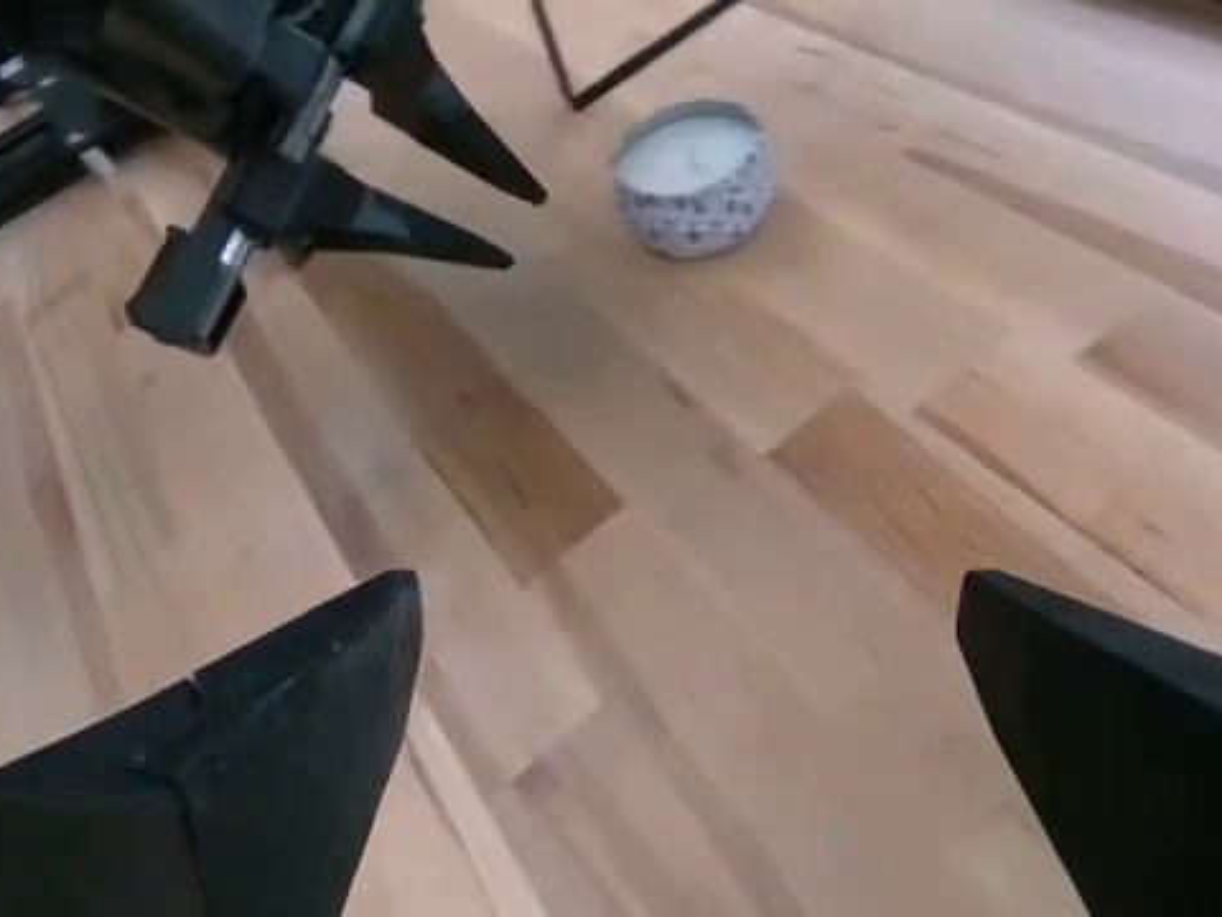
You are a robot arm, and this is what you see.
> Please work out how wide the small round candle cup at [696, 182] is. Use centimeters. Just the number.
5.8
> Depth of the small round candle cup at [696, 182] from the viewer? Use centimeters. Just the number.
30.2
